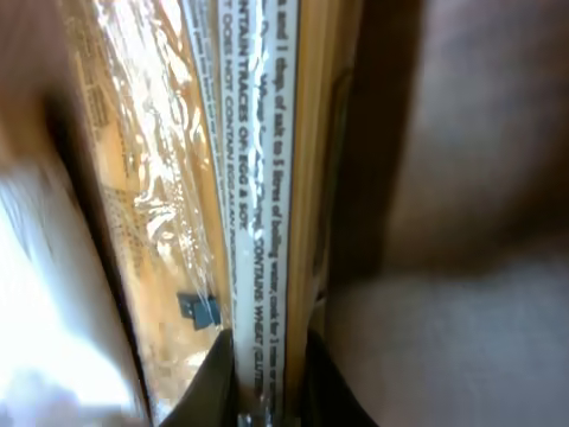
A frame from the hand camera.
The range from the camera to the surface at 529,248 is 8.4 centimeters.
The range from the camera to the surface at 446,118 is 8.2 centimeters.
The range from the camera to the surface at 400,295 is 10.2 centimeters.
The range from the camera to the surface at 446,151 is 8.4 centimeters.
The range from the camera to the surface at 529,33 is 7.1 centimeters.
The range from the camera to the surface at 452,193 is 8.7 centimeters.
